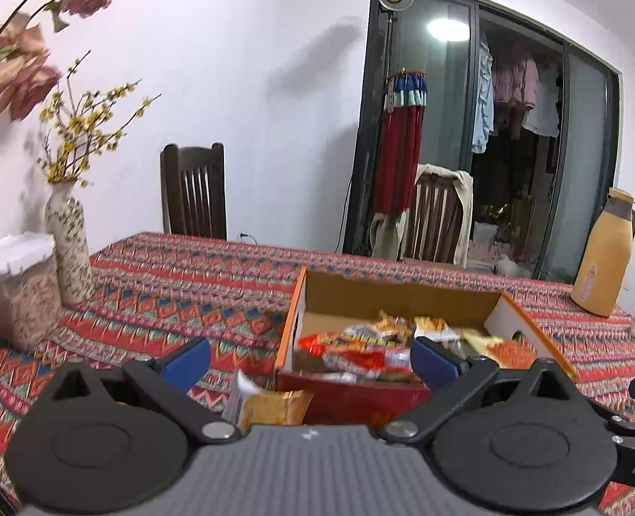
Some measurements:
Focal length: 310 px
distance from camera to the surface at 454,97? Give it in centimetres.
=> Estimated at 181.1 cm.
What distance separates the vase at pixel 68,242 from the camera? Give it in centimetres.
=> I'd estimate 35.1 cm.
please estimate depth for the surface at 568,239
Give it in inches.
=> Close to 78.2 in.
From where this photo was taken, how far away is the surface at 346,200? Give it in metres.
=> It's roughly 1.973 m from the lens.
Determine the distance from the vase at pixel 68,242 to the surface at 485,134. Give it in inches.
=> 110.6 in or so.
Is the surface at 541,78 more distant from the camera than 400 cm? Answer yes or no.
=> no
